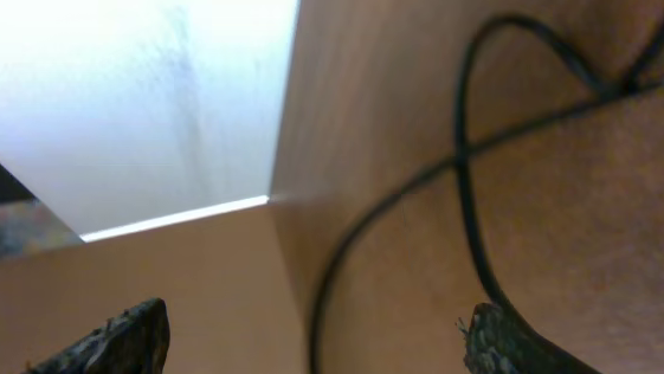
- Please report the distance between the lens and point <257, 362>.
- 65.0 centimeters
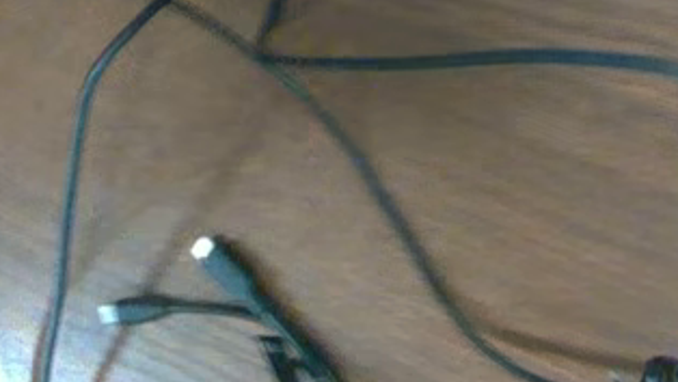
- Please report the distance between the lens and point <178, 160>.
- 29.3 centimeters
